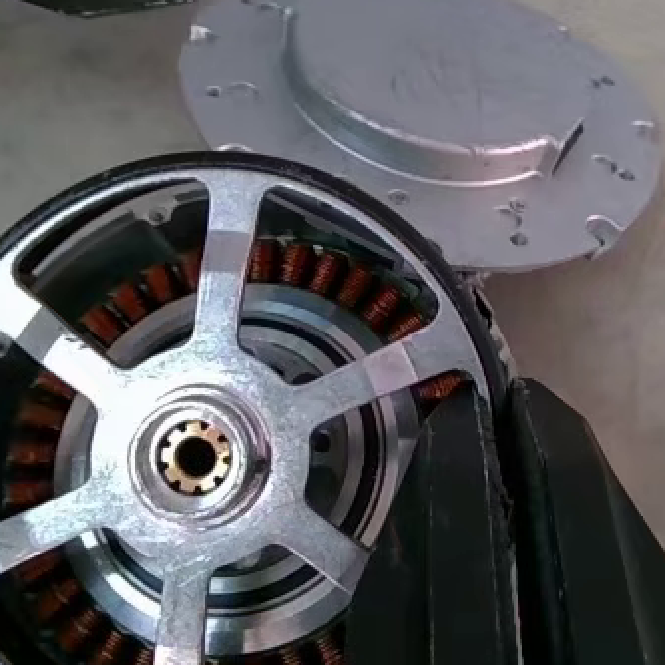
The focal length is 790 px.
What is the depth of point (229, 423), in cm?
9.2
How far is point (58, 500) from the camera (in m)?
0.089
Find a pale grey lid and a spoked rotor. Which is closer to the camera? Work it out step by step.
Pale grey lid: pixel (421, 94), depth: about 14.3 cm
Spoked rotor: pixel (192, 452), depth: about 9.4 cm
Depths: 9.4 < 14.3
Closer: spoked rotor
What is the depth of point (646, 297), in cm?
15.8
